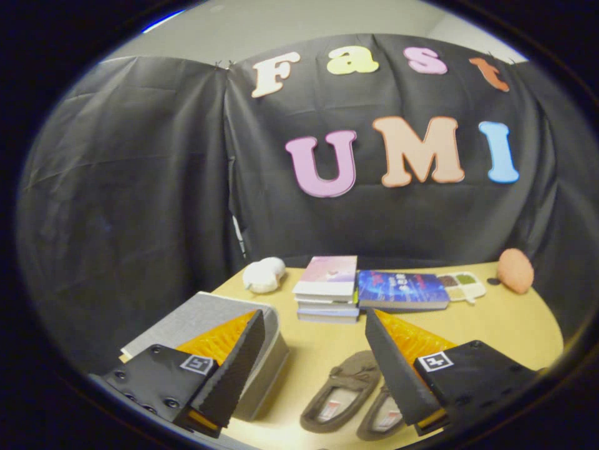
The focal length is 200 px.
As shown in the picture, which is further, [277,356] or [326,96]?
[326,96]

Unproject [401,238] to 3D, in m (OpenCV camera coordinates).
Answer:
(0.426, 0.062, 0.781)

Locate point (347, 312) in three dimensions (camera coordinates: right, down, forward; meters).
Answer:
(0.116, 0.253, 0.461)

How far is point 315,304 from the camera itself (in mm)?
488

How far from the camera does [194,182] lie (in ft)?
2.619

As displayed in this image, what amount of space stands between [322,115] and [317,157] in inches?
8.71

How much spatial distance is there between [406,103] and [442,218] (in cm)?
57.2

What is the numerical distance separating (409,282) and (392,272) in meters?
0.080

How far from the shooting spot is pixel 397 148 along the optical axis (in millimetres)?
688

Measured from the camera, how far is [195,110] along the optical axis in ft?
2.412

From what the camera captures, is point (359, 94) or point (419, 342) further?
point (359, 94)

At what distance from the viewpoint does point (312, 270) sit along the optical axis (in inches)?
24.15

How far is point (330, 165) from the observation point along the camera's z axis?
0.817 metres

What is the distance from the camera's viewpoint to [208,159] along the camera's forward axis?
2.827 feet

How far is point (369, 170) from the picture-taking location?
29.93 inches

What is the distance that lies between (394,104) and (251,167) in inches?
29.03

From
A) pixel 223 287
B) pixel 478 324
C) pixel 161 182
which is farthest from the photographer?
pixel 223 287
